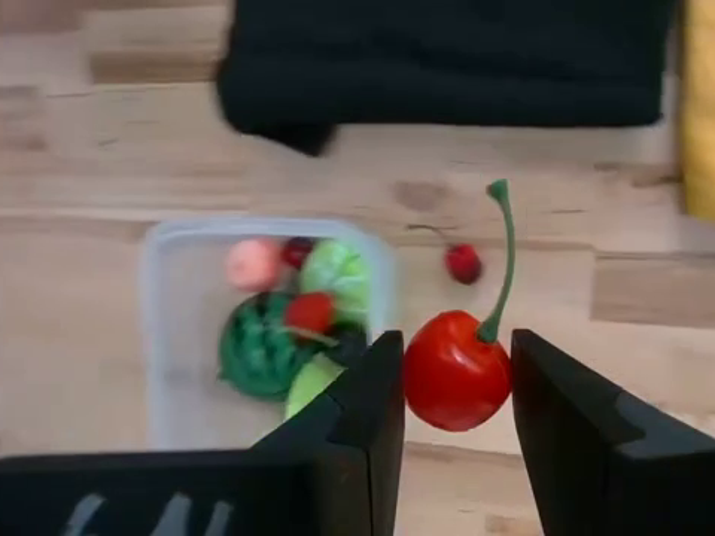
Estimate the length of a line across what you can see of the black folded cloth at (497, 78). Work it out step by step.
Physical size ≈ 23.0 cm
Edges: (216, 78), (662, 78)
Size in pixels = 662 − 216 = 446 px
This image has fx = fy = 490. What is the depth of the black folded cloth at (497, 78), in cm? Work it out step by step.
Distance from the camera = focal length × physical size / size in pixels = 490 × 23.0 / 446 = 25.3 cm
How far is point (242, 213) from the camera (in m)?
0.305
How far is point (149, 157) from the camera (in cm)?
31.2
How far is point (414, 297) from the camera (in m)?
0.291
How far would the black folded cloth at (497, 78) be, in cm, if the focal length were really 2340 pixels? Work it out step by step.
Distance from the camera = focal length × physical size / size in pixels = 2340 × 23.0 / 446 = 120.7 cm
